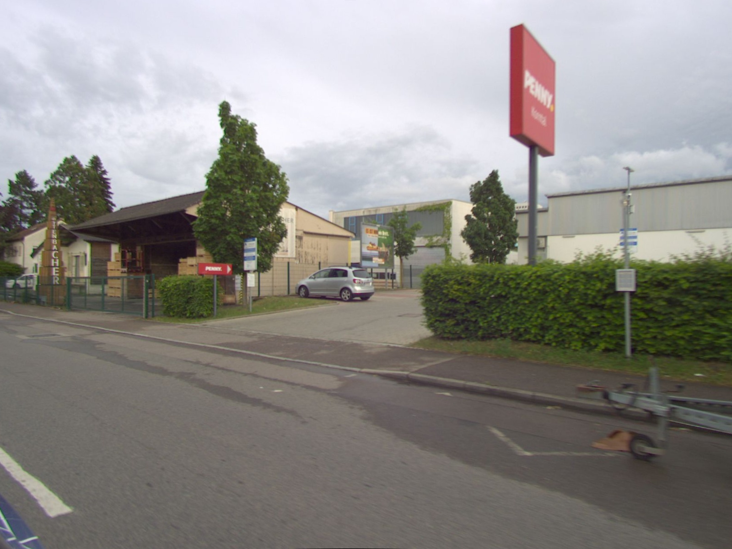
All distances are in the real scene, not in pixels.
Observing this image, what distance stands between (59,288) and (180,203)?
9005 mm

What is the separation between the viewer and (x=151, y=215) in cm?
2858

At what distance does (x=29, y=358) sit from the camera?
943 centimetres

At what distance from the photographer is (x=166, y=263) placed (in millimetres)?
41998

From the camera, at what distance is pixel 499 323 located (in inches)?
372

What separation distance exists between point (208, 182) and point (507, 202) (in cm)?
3036

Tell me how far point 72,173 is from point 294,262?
222ft

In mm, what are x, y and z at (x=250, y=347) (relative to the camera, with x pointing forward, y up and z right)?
(11312, -1760, -2871)

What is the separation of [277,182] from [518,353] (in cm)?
1391

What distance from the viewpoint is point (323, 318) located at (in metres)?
16.5

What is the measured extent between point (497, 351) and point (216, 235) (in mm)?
13482

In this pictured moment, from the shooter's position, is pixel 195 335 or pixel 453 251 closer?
pixel 195 335

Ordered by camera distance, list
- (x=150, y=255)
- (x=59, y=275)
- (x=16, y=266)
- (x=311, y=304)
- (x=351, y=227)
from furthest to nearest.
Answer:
1. (x=16, y=266)
2. (x=351, y=227)
3. (x=150, y=255)
4. (x=59, y=275)
5. (x=311, y=304)

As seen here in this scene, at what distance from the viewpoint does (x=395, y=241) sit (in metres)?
33.6

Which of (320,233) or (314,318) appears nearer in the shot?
(314,318)

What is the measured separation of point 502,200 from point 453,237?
9.22m

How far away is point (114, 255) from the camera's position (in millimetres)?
42448

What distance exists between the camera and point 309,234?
31.8 m

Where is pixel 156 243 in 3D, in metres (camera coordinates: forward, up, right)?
(34.21, 2.28, -15.93)

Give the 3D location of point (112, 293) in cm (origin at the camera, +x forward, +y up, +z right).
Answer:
(3710, -149, -2089)

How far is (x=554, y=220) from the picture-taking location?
141 ft

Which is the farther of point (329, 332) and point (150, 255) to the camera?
point (150, 255)

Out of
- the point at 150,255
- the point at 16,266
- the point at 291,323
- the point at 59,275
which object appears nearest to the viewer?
the point at 291,323
